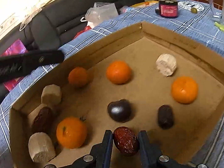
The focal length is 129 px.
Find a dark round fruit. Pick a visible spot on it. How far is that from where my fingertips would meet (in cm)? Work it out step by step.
Where the fingertips would meet: at (124, 135), depth ≈ 12.9 cm
Dark round fruit: at (119, 110), depth ≈ 13.5 cm
Forward = object depth - fingertip depth = 13.5 - 12.9 = 0.6 cm
Right of the fingertips ≈ -0.6 cm
Down from the fingertips ≈ -2.6 cm
Straight-line distance = sqrt(forward^2 + right^2 + down^2) = sqrt(0.6^2 + (-0.6)^2 + (-2.6)^2) = 2.7 cm
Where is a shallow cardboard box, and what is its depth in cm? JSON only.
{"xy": [205, 54], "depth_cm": 15.3}
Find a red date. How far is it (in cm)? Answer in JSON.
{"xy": [125, 141], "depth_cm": 11.0}
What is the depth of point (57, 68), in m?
0.186
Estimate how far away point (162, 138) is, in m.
0.130
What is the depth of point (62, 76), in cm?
19.8
